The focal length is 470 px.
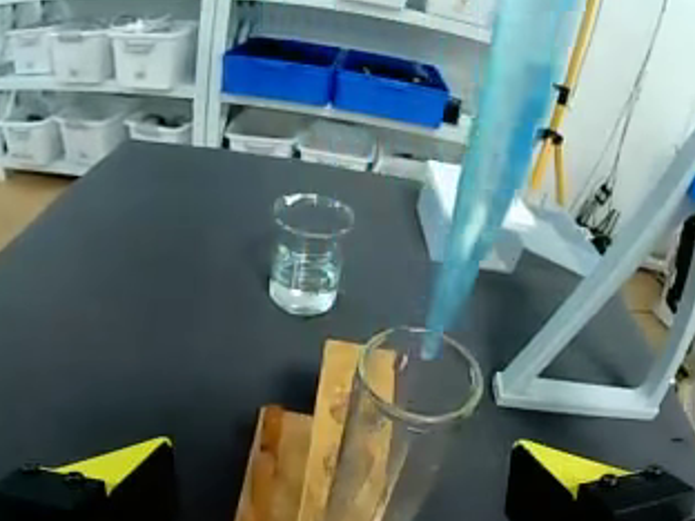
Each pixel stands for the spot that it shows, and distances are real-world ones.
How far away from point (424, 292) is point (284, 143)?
1575 mm

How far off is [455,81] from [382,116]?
0.692m

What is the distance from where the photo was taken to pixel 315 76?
1.618 m

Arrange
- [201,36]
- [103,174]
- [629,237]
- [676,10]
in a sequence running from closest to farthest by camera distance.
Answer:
[629,237] → [103,174] → [201,36] → [676,10]

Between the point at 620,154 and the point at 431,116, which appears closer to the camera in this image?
the point at 431,116

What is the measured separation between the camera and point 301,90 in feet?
5.431

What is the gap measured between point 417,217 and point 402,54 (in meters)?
1.803

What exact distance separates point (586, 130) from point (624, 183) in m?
0.428

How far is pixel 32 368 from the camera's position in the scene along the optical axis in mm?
283

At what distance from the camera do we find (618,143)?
7.179ft

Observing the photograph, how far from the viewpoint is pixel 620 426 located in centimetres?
33.3

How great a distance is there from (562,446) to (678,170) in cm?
21.6

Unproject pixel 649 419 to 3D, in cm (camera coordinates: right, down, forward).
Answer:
(27.2, 14.0, 34.1)

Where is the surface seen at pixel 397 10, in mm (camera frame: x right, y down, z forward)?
(178, -894, 1502)

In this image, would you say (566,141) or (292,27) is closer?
(292,27)

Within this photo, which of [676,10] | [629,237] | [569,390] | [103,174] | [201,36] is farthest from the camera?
[676,10]

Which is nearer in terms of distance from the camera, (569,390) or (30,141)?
(569,390)

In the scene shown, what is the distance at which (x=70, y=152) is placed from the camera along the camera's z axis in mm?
1896

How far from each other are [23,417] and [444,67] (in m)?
2.245

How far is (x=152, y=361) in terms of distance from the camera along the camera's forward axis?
318 mm

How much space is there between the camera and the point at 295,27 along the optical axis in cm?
205.9

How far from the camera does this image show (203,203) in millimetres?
518

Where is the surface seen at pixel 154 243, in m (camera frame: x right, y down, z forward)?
(-0.190, -0.018, 0.439)
